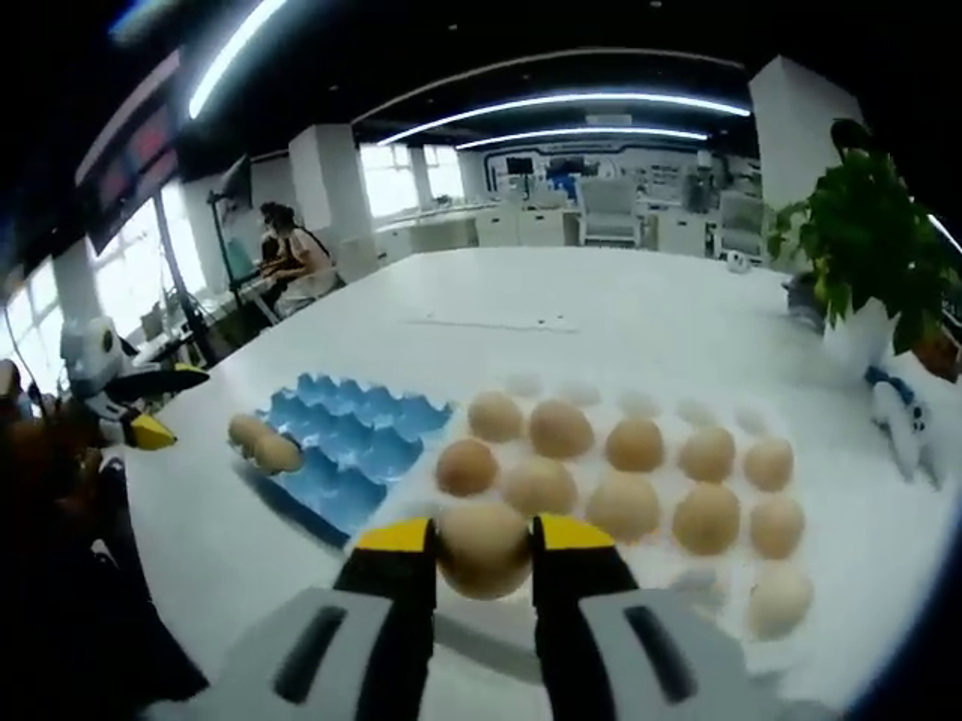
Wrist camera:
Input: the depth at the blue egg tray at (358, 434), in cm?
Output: 26.1
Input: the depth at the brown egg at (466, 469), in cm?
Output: 18.9
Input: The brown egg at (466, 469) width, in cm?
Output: 3.9
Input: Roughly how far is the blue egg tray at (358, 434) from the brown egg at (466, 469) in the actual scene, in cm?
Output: 12.5
